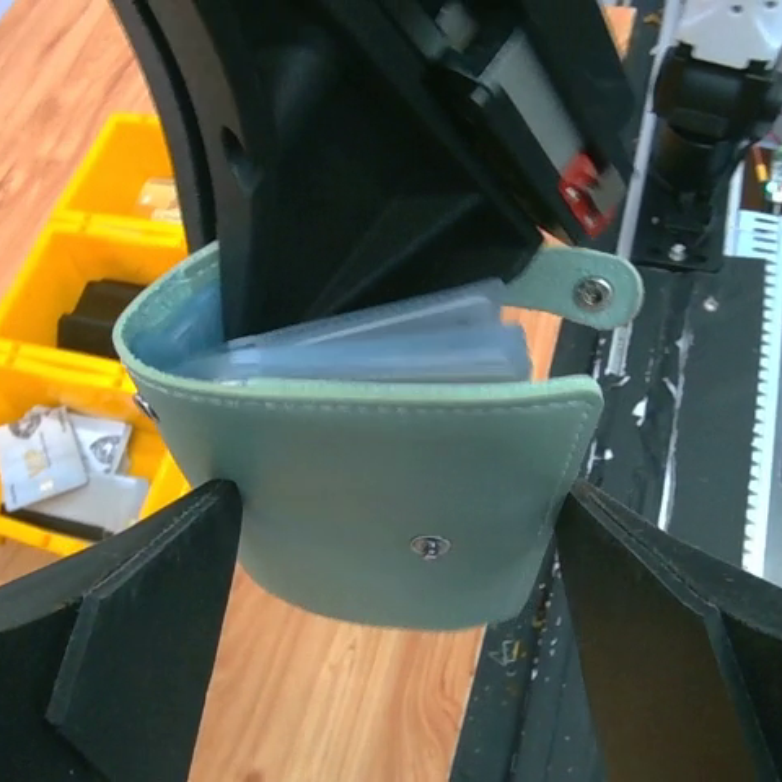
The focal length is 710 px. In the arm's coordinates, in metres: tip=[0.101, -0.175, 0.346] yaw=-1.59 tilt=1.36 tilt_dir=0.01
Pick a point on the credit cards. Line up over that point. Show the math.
Credit cards: pixel (395, 346)
Going straight down, the gripper lands at: (461, 672)
Offset right in the image ≈ 0.006 m, after correcting for the viewing angle (in raw pixels, the point is left of the landing spot)
Offset up in the image ≈ 0.013 m
Image right, in the arm's axes = (cos(yaw), sin(yaw)) = (cos(-1.59), sin(-1.59)) = (-0.019, -1.000)
Image up, in the arm's axes = (-sin(yaw), cos(yaw)) = (1.000, -0.019)
Move = offset right × image right + offset up × image up = 0.006 × (-0.019, -1.000) + 0.013 × (1.000, -0.019) = (0.013, -0.006) m
Goal = tip + move = (0.101, -0.175) + (0.013, -0.006) = (0.114, -0.181) m
Distance to move = √(0.013² + (-0.006)²) = 0.014 m
Lined up before moving (within 0.02 m)? 0.014 < 0.02, so yes
